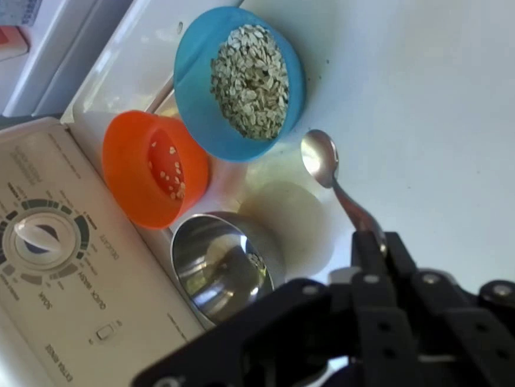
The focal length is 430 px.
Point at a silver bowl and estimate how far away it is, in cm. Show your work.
Position in the image: (228, 264)
Edge pixels: (181, 284), (268, 231)
Span in pixels = √((268 - 181)² + (284 - 231)²) = 102 px
Real span ≈ 10.2 cm
Distance from the camera = focal length · real span / span in pixels = 430 · 10.2 / 102 = 43.0 cm
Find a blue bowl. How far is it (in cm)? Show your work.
Position in the image: (220, 139)
Edge pixels: (184, 33), (284, 134)
Span in pixels = √((284 - 184)² + (134 - 33)²) = 142 px
Real span ≈ 11.7 cm
Distance from the camera = focal length · real span / span in pixels = 430 · 11.7 / 142 = 35.4 cm
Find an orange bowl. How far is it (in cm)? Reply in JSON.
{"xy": [154, 160], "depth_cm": 47.8}
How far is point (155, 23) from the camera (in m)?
0.424
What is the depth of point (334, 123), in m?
0.362
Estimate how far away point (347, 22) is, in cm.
33.1
